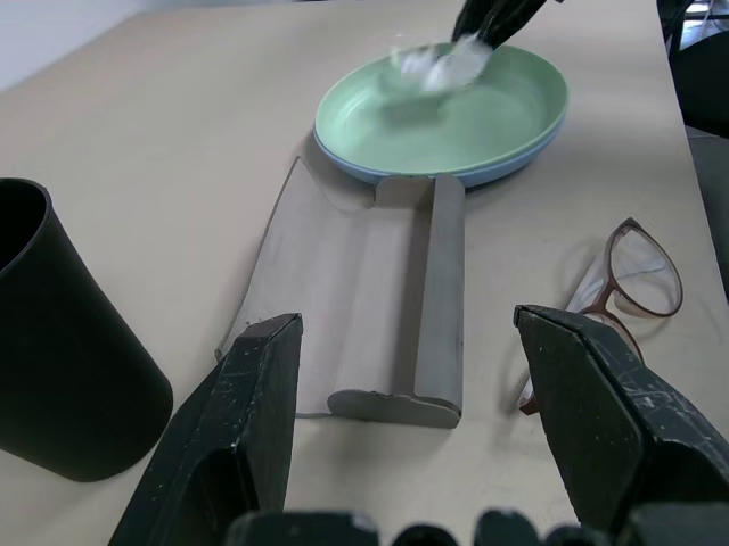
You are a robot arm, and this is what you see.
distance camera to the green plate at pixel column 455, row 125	33 centimeters
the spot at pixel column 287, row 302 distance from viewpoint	22 centimeters
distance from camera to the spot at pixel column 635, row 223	23 centimeters
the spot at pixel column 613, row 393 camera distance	7 centimeters
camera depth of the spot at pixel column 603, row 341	8 centimeters
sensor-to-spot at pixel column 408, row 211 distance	27 centimeters
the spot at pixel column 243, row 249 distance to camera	28 centimeters
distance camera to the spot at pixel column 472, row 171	26 centimeters
